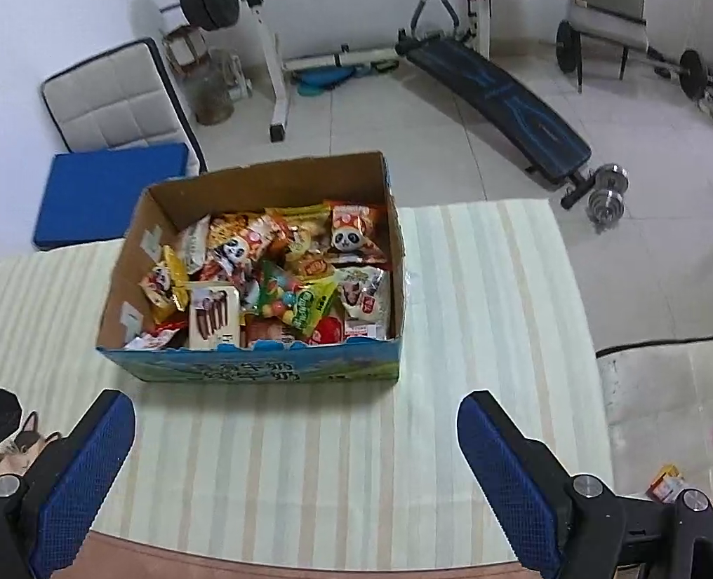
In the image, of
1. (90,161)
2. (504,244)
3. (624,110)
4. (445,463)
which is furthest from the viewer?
(624,110)

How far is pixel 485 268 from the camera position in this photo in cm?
56.7

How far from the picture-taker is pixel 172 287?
525mm

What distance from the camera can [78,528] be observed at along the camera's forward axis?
0.068 meters

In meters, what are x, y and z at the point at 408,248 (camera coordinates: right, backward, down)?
(0.072, -0.596, -0.056)

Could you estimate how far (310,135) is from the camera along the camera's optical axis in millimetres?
1767

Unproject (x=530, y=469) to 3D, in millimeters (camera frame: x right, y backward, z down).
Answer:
(39, -83, 39)

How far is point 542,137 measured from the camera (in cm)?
143.8

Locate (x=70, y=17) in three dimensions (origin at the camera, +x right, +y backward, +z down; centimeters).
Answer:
(-88.0, -94.4, -87.0)

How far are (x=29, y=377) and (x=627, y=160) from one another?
6.721 feet

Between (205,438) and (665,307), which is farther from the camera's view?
(665,307)

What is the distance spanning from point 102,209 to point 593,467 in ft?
3.771

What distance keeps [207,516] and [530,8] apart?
2269 millimetres

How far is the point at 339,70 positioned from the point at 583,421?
1887mm

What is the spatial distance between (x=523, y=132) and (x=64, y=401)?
1586 mm

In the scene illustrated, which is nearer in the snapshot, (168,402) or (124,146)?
(168,402)

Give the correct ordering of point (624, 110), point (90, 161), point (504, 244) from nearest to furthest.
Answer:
point (504, 244) → point (90, 161) → point (624, 110)

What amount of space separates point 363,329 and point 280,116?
5.132 feet

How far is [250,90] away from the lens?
1.994m

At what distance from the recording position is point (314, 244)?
56.9cm

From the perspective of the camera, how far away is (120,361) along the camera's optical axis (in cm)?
45.8

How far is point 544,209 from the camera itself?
23.77 inches

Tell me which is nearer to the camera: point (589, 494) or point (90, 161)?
point (589, 494)
